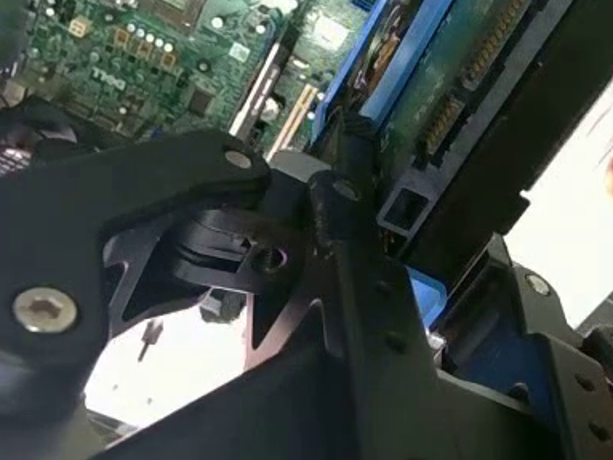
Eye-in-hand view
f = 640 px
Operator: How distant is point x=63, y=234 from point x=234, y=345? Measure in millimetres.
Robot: 606 millimetres.
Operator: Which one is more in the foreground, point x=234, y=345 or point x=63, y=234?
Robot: Point x=63, y=234.
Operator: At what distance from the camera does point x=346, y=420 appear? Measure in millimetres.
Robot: 69 millimetres.
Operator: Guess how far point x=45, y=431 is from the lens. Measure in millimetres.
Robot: 68 millimetres.
